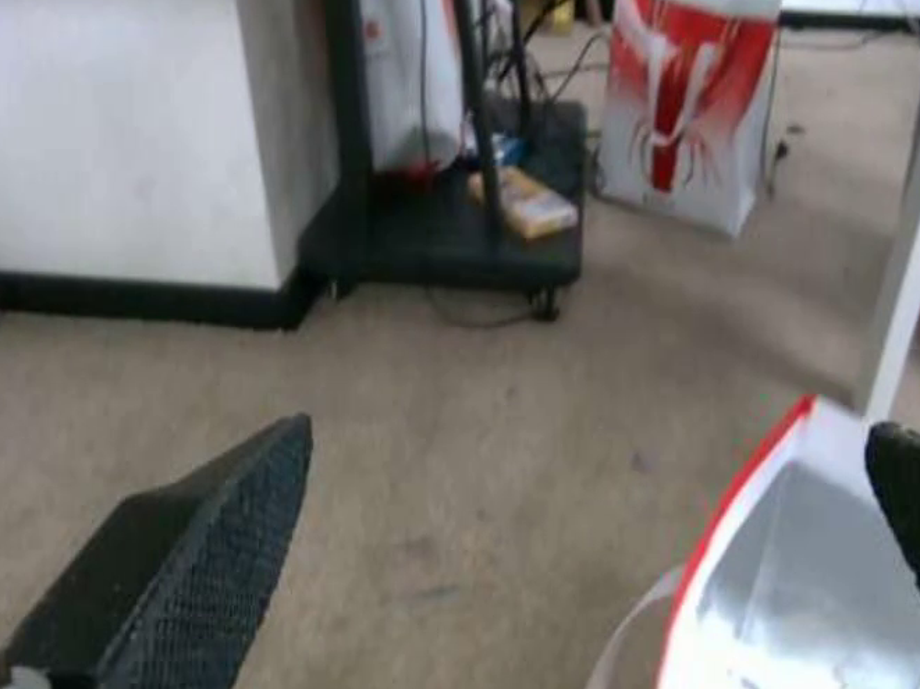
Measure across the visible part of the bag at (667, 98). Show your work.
Real size ≈ 29.1 cm
Edges: (607, 92), (769, 109)
Apparent size = √((769 - 607)² + (109 - 92)²) = 163 px
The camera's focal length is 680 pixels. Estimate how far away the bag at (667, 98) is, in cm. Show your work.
Distance = focal length · real size / apparent size = 680 · 29.1 / 163 = 121.4 cm
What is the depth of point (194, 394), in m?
0.853
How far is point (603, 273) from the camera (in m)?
1.123
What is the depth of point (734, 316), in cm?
103.9
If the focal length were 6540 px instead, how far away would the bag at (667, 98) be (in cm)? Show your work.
Distance = focal length · real size / apparent size = 6540 · 29.1 / 163 = 1167.6 cm
